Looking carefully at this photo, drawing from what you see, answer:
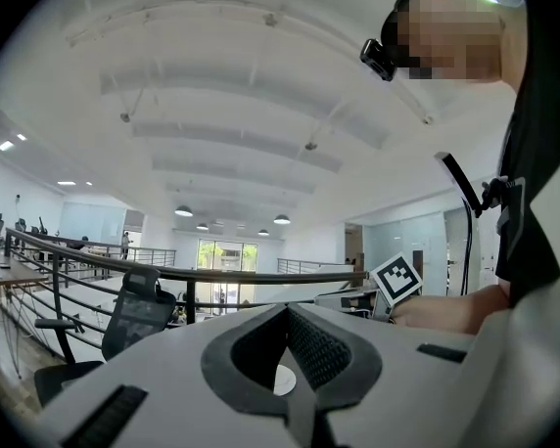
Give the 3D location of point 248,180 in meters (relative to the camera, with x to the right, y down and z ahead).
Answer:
(-1.099, -1.502, 4.970)

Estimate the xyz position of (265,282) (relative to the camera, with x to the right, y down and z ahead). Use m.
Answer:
(-0.107, 0.427, 1.038)

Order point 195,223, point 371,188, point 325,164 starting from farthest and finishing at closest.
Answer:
point 195,223 → point 325,164 → point 371,188

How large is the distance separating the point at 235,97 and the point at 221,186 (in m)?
3.961

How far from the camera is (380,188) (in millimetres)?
2912

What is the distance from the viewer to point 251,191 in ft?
19.812

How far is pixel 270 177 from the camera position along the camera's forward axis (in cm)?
515.8

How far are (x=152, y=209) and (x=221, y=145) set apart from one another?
12.183 ft

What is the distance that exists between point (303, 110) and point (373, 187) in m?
2.291

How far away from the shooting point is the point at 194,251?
6.978 metres

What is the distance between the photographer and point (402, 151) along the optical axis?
234.2 cm

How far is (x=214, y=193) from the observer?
598.6 centimetres

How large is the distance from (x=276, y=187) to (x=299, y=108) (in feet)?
10.847

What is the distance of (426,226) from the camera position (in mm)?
3251

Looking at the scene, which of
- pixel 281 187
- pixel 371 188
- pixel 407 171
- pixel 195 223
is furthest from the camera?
pixel 195 223

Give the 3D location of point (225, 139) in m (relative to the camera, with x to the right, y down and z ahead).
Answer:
(-1.355, -2.098, 3.314)

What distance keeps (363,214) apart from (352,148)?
172.0 centimetres

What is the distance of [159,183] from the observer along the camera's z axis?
4697 mm

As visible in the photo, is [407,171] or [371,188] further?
[371,188]

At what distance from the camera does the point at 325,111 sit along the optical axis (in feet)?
7.783

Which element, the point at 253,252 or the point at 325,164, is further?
the point at 253,252

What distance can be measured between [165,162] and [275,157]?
3651mm

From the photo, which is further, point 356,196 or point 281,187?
point 281,187
